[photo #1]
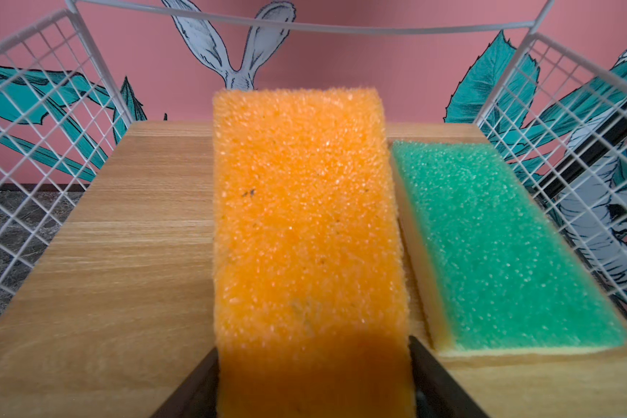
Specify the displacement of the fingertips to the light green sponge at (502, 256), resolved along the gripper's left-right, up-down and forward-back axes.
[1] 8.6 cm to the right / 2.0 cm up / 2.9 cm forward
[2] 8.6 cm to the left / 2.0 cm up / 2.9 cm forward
1
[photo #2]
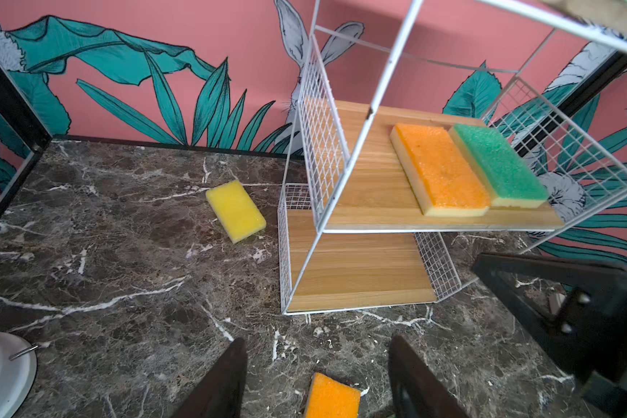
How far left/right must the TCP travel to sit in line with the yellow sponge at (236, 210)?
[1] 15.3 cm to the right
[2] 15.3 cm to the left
2
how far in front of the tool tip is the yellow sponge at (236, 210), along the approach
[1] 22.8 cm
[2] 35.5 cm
2
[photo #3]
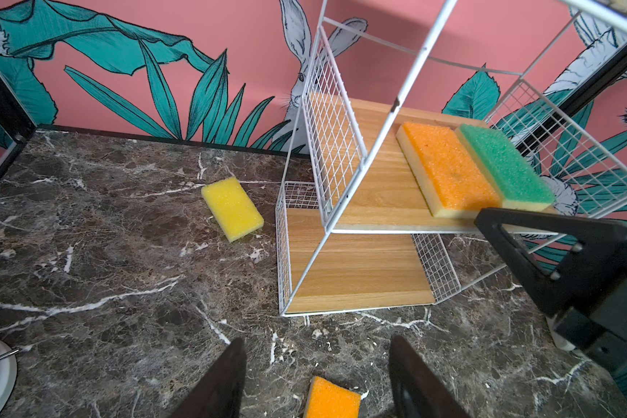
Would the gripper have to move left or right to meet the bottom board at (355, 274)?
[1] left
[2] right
2
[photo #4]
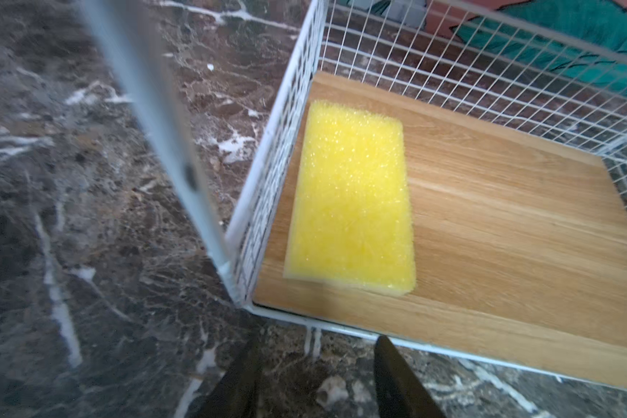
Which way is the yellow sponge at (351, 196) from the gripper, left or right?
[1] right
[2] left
1
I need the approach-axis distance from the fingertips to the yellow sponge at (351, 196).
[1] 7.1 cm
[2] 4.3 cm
1
